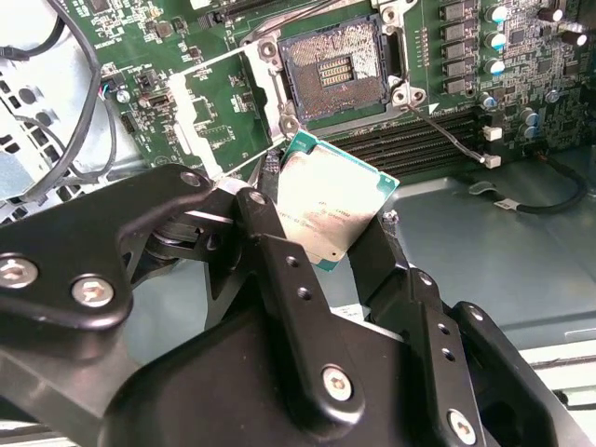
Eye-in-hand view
- depth of the cpu cover at (183, 115)
(in mm) Just the number.
= 190
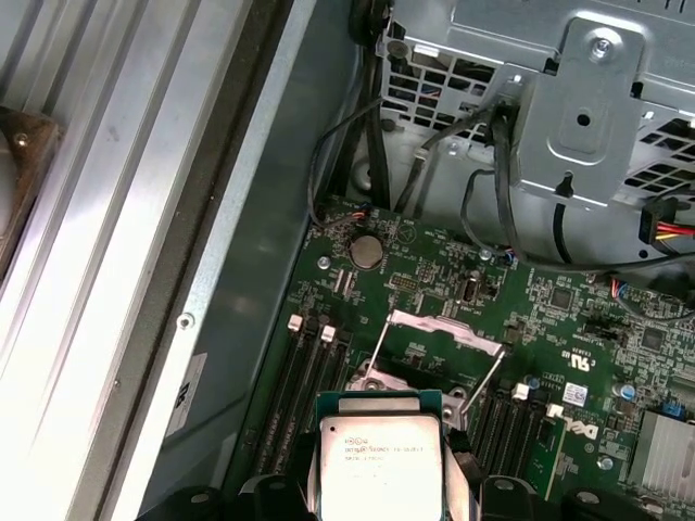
- depth of the surface at (424, 214)
(in mm) Just the number.
= 286
